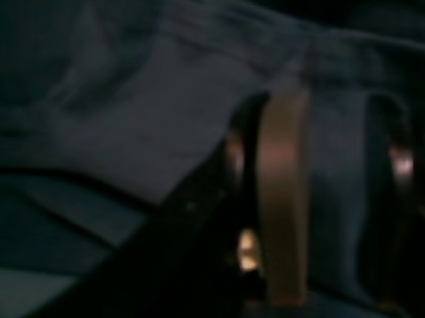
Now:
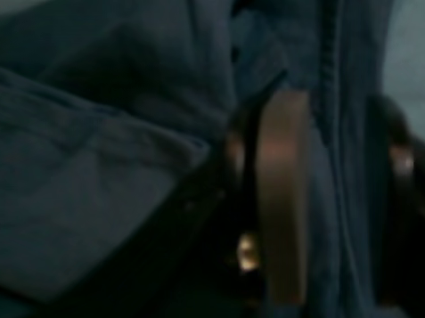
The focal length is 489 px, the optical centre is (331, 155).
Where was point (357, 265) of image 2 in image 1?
out of view
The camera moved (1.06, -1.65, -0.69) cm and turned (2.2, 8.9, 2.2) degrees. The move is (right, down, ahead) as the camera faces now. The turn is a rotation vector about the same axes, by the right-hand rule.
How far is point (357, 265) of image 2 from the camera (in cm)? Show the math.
Match in image 1: out of view, so can't triangulate
Depth by eye ≈ 16.6 cm
